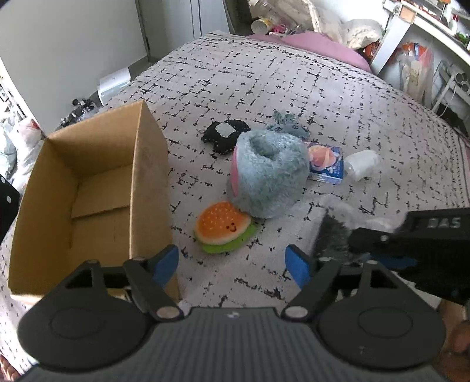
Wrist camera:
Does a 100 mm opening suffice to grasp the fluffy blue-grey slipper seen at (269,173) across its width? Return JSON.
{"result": true}

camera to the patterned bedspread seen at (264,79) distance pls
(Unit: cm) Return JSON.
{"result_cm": 36}

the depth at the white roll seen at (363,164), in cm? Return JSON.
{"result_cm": 22}

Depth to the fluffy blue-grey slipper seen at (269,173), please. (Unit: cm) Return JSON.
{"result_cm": 19}

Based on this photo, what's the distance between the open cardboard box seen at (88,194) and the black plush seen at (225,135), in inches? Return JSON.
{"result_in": 8}

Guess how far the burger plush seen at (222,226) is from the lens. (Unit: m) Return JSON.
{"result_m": 0.20}

